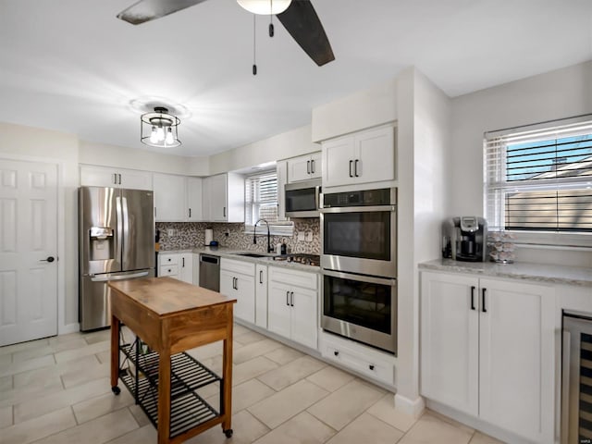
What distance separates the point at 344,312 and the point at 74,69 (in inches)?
112

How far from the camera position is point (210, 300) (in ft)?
6.41

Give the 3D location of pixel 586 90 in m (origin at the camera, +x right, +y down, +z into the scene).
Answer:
(2.04, -0.93, 2.13)

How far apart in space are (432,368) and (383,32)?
7.41 ft

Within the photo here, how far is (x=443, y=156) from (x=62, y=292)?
14.9ft

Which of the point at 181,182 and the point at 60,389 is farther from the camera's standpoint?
the point at 181,182

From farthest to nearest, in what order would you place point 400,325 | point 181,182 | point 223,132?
point 181,182, point 223,132, point 400,325

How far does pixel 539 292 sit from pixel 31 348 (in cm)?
467

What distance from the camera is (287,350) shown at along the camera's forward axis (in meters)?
3.29

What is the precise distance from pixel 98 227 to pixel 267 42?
3236 millimetres

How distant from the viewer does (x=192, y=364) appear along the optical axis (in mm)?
2480

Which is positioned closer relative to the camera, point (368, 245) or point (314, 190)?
point (368, 245)

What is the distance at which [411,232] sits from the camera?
2.20 metres

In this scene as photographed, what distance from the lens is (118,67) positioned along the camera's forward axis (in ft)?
7.20

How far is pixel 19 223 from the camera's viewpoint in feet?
11.4

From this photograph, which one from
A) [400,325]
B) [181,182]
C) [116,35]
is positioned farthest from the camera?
[181,182]

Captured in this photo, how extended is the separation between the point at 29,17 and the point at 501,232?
3446 mm

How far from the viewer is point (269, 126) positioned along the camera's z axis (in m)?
3.52

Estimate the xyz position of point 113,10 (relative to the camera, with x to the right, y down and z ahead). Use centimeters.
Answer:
(-98, -113, 163)

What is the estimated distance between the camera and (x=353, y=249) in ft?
8.41

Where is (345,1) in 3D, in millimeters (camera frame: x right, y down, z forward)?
(253, -1128, 1554)

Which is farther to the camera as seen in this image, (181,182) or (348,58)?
(181,182)

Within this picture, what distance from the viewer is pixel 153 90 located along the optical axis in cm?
257
